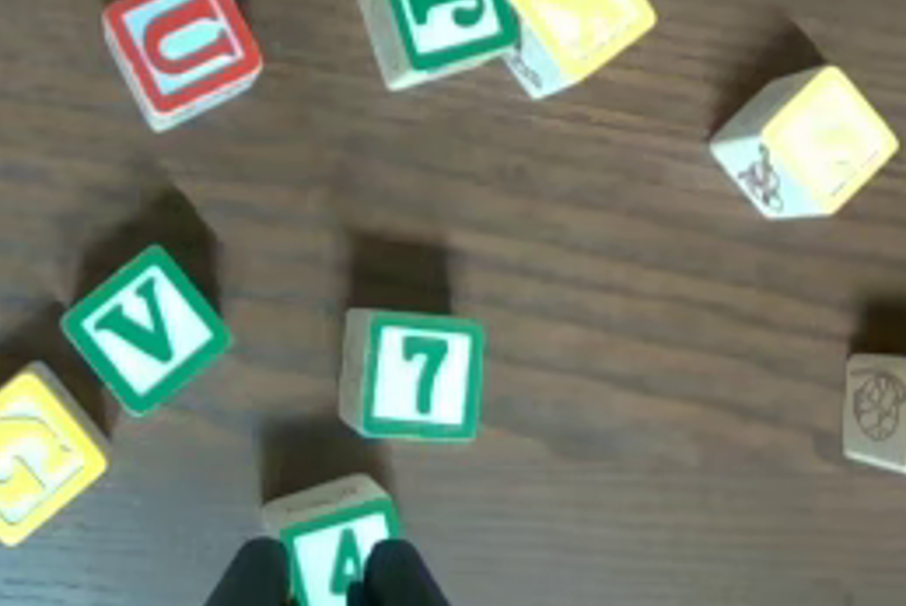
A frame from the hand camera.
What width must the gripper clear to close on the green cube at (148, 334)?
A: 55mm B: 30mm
B
